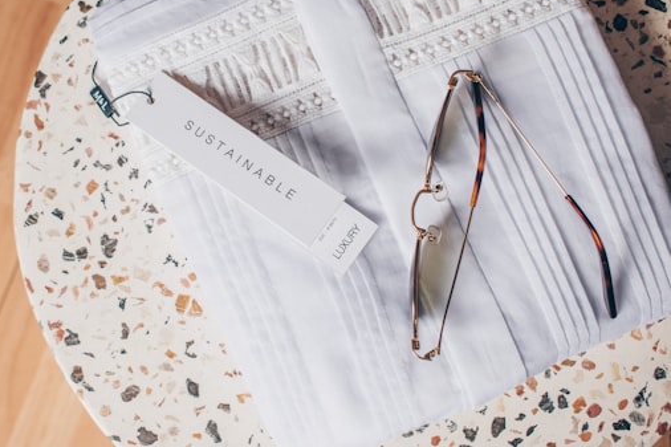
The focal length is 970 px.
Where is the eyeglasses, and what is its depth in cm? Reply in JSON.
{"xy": [440, 192], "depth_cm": 46.3}
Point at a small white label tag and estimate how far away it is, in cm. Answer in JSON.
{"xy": [252, 171], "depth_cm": 45.5}
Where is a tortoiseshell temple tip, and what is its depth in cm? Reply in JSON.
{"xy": [601, 257], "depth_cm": 45.2}
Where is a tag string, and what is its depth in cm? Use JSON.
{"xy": [109, 101], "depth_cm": 49.4}
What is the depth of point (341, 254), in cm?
45.1
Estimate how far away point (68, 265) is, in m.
0.508
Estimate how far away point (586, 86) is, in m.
0.462
